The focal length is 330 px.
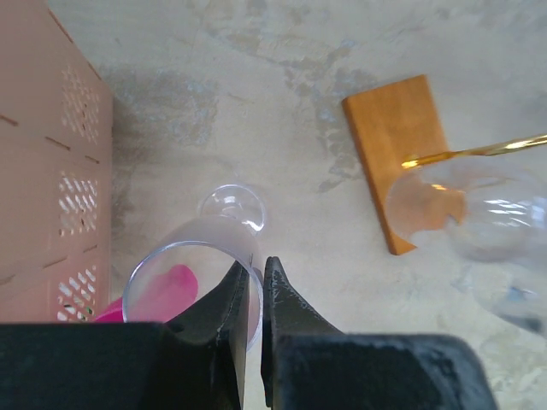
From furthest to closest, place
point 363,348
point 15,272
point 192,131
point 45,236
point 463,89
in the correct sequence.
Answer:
point 463,89 > point 192,131 > point 45,236 > point 15,272 > point 363,348

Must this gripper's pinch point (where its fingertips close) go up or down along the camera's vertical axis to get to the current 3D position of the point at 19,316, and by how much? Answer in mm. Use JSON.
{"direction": "down", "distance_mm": 32}

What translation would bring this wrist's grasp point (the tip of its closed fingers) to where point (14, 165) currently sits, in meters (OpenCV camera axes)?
(-0.126, -0.047, 0.019)

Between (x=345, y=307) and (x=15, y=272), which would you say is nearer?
(x=15, y=272)

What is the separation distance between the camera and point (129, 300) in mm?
135

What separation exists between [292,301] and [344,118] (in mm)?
377

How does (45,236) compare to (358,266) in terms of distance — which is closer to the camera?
(45,236)

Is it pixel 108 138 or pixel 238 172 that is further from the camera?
pixel 238 172

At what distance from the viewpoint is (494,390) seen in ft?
1.592

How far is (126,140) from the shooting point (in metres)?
0.370

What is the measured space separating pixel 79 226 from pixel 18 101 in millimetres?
124

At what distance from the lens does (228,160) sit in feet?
1.302

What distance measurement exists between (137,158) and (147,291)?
0.266 m

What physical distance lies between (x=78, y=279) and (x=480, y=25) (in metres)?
0.605

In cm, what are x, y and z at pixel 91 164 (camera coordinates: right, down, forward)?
(-16.8, -3.9, 29.9)

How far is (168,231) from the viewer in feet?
1.249

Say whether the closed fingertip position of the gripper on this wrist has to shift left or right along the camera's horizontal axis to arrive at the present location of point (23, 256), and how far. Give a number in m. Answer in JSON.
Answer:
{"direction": "left", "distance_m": 0.129}

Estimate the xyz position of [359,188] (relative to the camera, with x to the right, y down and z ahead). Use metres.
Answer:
(0.107, -0.026, 0.436)

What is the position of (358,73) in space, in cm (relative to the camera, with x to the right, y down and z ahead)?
(10.7, -17.7, 43.6)

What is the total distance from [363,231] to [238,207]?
16.6 cm

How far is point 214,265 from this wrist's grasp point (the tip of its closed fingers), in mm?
250

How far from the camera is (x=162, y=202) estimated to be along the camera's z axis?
1.245 feet

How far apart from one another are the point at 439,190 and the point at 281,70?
10.78 inches

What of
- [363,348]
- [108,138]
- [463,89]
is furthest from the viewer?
[463,89]

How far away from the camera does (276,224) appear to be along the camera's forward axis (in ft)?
1.345

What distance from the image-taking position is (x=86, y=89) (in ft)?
0.919

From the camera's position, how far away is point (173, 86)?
382mm
